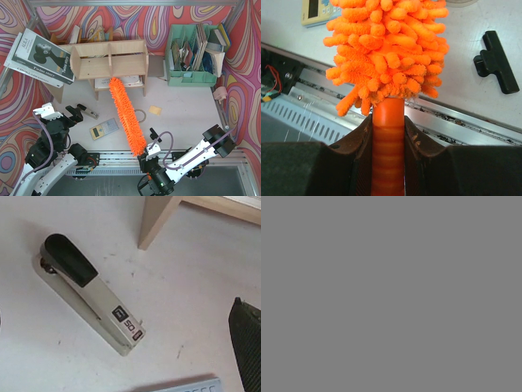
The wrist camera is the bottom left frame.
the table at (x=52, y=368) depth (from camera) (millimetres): 384
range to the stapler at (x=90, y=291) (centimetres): 38.4
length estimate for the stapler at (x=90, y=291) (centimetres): 14.3
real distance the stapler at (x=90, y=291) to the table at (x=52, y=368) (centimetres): 9.0
